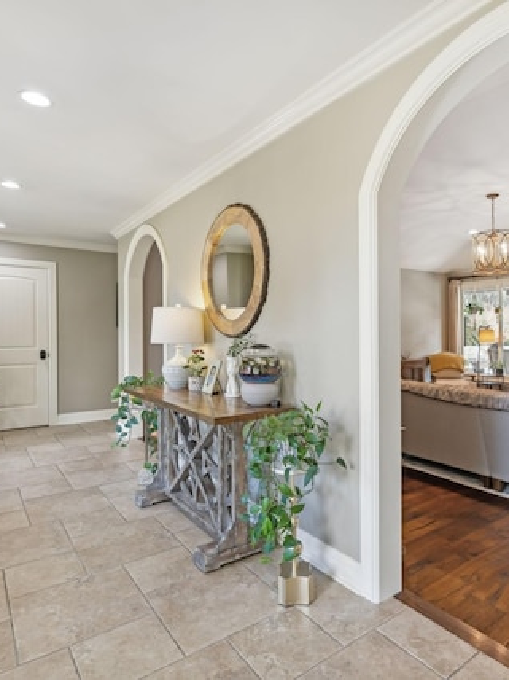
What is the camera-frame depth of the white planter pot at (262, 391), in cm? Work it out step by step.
Edges: (240, 392), (279, 392)
True size across the line of sight ≈ 22.0 cm
Apparent size = 279 - 240 = 39 px
Focal length ≈ 450 px
Depth = focal length * true size / apparent size = 450 * 22.0 / 39 = 253.8 cm
